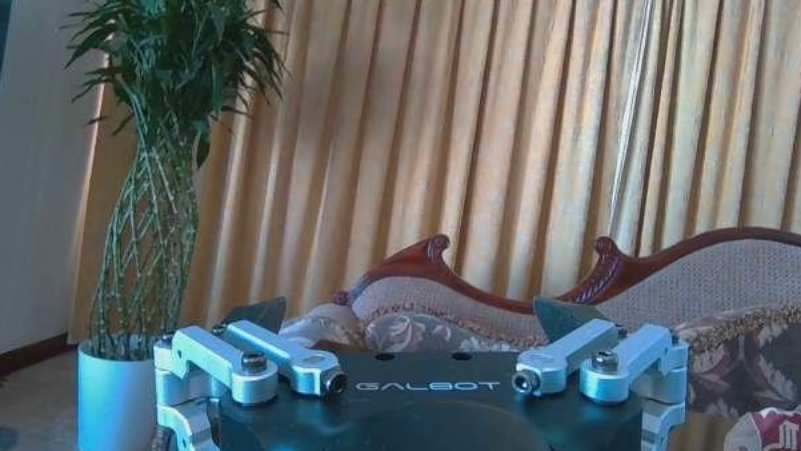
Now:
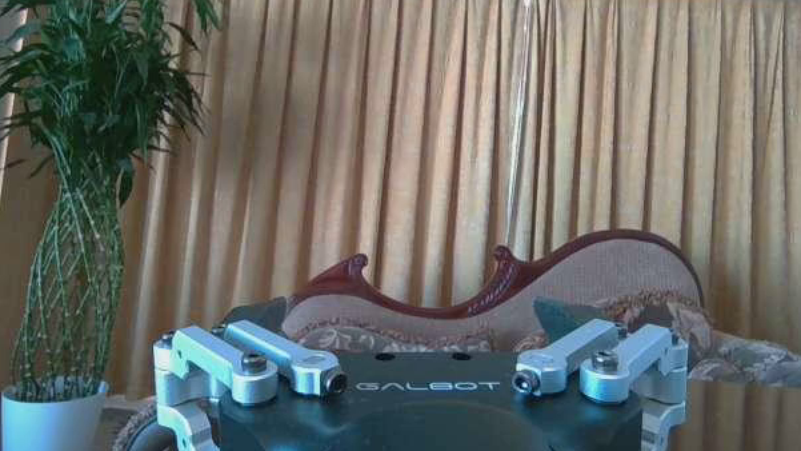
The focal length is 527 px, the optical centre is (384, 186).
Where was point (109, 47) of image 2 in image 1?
[189, 1]
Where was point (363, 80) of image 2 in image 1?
[455, 45]
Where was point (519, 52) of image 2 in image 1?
[638, 15]
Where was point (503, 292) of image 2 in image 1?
[603, 290]
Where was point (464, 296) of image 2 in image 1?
[556, 290]
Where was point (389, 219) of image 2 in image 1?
[476, 199]
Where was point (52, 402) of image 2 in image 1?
[124, 360]
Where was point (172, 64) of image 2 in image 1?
[252, 22]
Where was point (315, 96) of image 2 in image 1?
[402, 62]
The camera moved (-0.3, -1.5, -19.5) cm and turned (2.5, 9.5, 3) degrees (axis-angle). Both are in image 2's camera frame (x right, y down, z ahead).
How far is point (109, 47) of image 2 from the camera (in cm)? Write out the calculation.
Match in image 1: (189, 1)
Lens distortion: small
Without the rotation = (189, 1) rotated by (-2.5, -9.5, -3) degrees = (76, 26)
Parallax in x = 76 - 109 = -33 px
Pixels from centre = 76 - 384 = -308 px
Depth = (focal length · move right - pixels from centre · move ahead) / parallax = (527 · (-0.3) - (-308) · (-19.5)) / (-33) = (-158.1 - 6006) / (-33) = -6164.1 / (-33) = 186.8 cm
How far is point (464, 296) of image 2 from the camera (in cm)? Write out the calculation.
Match in image 1: (556, 290)
Lens distortion: small
Without the rotation = (556, 290) rotated by (-2.5, -9.5, -3) degrees = (470, 303)
Parallax in y = 303 - 296 = 7 px, too small to triangulate
Depth ≈ 253.5 cm
